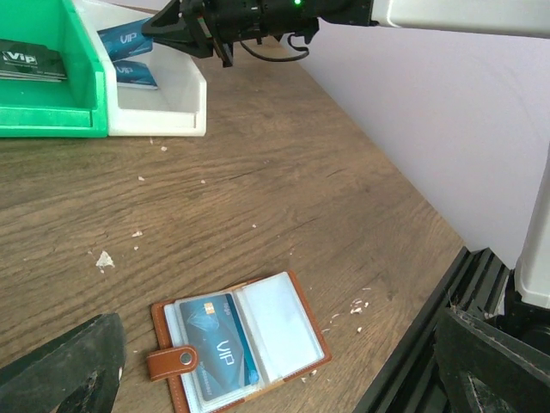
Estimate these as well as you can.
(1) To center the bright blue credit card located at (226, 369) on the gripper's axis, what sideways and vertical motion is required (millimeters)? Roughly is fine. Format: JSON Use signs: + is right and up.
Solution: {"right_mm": -46, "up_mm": -178}
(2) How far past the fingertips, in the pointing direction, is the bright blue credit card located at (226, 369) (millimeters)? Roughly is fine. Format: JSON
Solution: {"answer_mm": 135}
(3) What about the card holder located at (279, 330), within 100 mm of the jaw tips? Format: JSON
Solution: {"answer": false}
